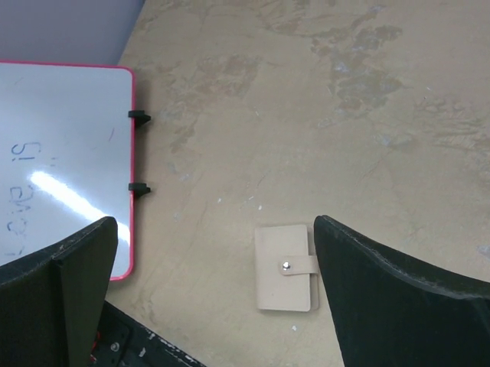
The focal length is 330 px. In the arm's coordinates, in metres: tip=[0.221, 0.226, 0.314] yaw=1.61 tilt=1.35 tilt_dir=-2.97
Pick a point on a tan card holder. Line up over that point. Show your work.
Tan card holder: pixel (285, 258)
Where the gripper would land: (351, 290)
Offset right in the picture ≈ -0.070 m
Offset up in the picture ≈ 0.042 m
Picture right, in the arm's axes = (cos(yaw), sin(yaw)) = (cos(1.61), sin(1.61)) = (-0.039, 0.999)
Picture up, in the arm's axes = (-sin(yaw), cos(yaw)) = (-0.999, -0.039)
Move = offset right × picture right + offset up × picture up = -0.070 × (-0.039, 0.999) + 0.042 × (-0.999, -0.039) = (-0.039, -0.072) m
Goal = tip + move = (0.221, 0.226) + (-0.039, -0.072) = (0.182, 0.154) m
Length of the move = √((-0.039)² + (-0.072)²) = 0.082 m
Lined up already (within 0.02 m)? 0.082 ≥ 0.02, so no
